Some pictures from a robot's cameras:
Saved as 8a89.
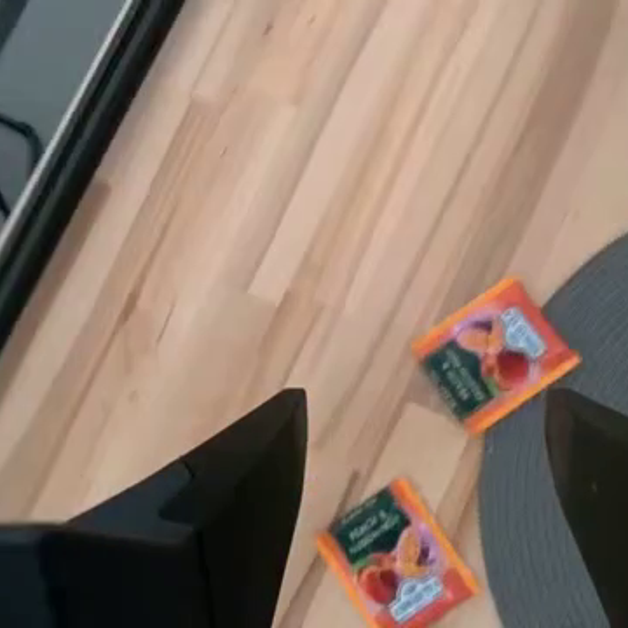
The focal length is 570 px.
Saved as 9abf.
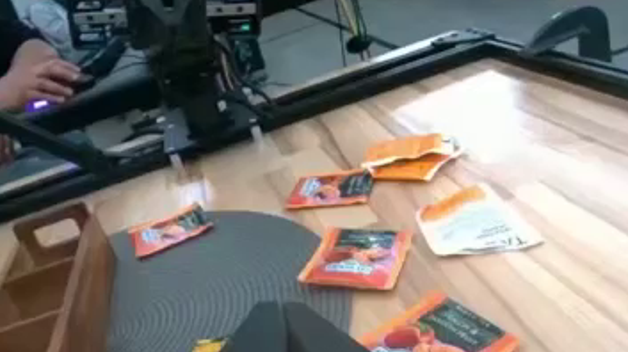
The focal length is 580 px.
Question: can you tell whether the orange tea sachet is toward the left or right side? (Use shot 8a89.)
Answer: right

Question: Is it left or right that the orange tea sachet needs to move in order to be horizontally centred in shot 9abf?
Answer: right

